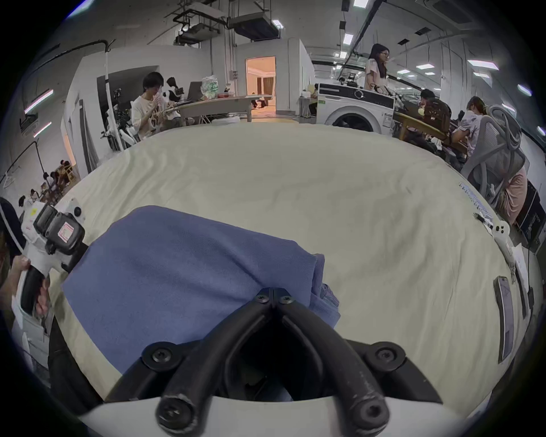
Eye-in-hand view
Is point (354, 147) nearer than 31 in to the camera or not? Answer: Yes.
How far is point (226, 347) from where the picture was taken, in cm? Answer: Roughly 5.1 cm.
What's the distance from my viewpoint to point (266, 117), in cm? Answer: Depth: 445.0 cm.
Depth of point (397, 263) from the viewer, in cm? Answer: About 13.6 cm from the camera.
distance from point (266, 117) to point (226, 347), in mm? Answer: My estimate is 5450 mm.
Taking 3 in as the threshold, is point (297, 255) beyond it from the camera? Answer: Yes.
